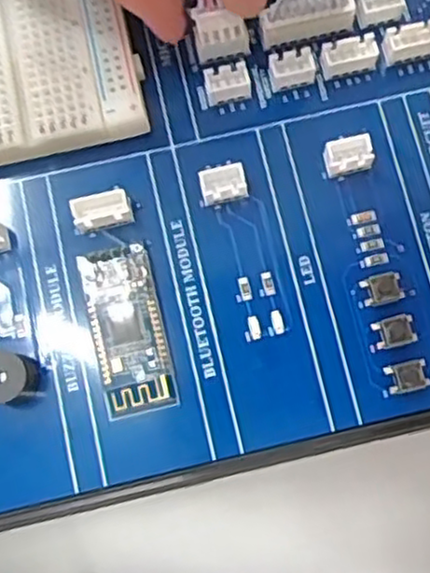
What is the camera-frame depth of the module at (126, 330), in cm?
16.1
